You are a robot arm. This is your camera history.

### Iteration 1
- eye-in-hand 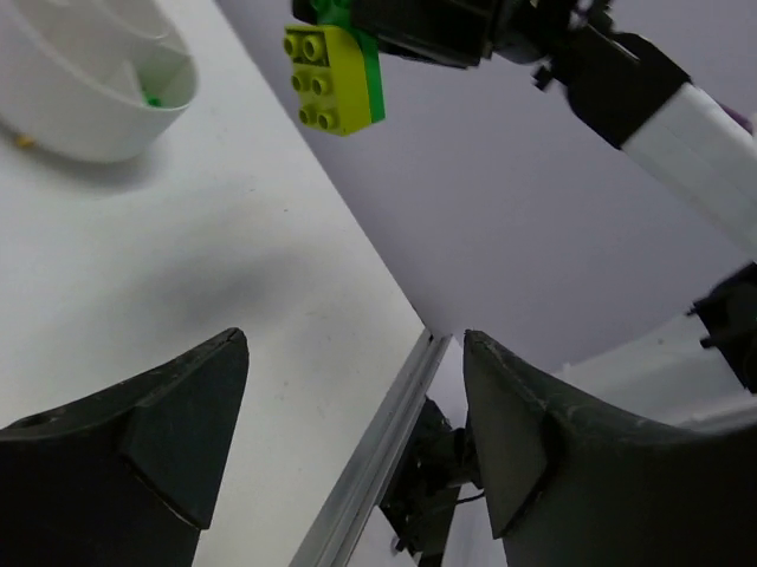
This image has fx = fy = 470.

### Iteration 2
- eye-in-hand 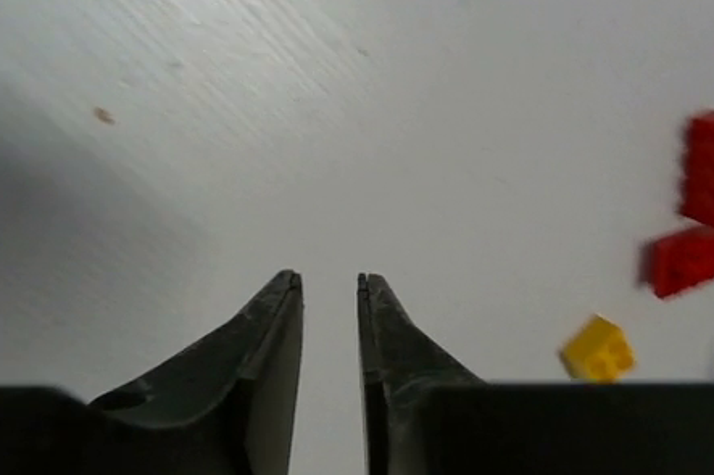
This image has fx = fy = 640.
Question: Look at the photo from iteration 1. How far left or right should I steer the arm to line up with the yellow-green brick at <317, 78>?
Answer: left: 0.7 inches

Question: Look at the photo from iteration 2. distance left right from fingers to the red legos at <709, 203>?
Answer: right: 8.3 inches

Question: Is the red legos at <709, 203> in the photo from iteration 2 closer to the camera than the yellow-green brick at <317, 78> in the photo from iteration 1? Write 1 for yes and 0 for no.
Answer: 0

